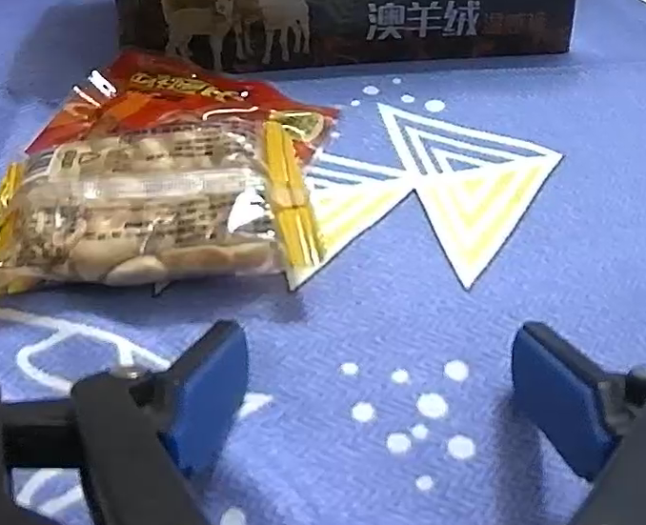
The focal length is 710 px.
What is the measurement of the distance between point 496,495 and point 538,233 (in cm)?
8.9

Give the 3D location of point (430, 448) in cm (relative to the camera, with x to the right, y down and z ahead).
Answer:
(2.2, 4.0, 14.9)

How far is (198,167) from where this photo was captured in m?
0.192

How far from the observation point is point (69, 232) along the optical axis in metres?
0.173

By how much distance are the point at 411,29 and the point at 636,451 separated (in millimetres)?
236

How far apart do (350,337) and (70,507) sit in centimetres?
7.8

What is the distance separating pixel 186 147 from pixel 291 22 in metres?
0.098

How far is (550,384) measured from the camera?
4.82 inches

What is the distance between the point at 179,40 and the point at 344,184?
0.101 metres

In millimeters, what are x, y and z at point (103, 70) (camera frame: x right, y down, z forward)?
(-84, -71, 253)

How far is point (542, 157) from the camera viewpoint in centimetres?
23.1

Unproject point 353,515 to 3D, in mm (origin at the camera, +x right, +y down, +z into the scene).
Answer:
(5, 51, 136)

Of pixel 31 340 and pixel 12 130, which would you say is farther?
pixel 12 130

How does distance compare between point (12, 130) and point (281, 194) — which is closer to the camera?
point (281, 194)

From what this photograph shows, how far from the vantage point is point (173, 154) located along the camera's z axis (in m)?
0.197

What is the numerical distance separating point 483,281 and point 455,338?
0.022 m

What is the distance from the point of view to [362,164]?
8.94 inches

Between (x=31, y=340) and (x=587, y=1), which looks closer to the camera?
(x=31, y=340)

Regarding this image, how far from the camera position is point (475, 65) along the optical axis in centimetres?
28.3

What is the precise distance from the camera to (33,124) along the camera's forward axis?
0.238 metres

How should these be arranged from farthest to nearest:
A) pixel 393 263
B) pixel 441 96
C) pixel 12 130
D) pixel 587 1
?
pixel 587 1 → pixel 441 96 → pixel 12 130 → pixel 393 263

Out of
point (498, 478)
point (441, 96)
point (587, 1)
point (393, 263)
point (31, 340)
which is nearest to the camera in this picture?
point (498, 478)

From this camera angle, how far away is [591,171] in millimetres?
224
